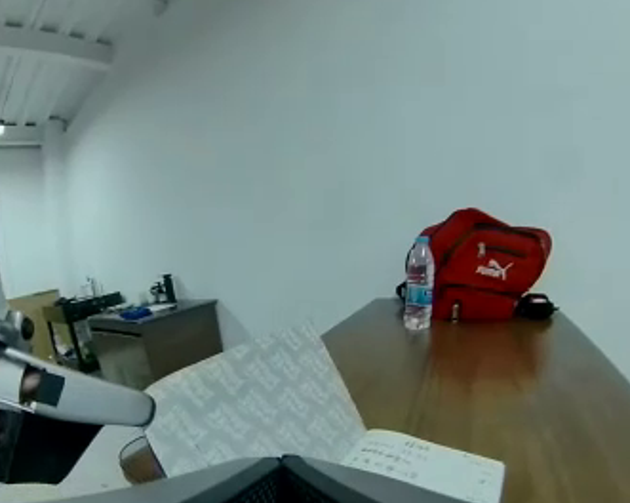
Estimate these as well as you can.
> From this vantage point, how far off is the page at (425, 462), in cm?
approximately 21.3cm
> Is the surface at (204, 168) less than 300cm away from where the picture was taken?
yes
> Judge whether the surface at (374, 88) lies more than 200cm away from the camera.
no
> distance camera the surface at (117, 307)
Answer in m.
approximately 1.830m
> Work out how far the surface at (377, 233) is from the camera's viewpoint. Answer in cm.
approximately 106.4cm
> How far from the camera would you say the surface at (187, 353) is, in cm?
approximately 129.8cm
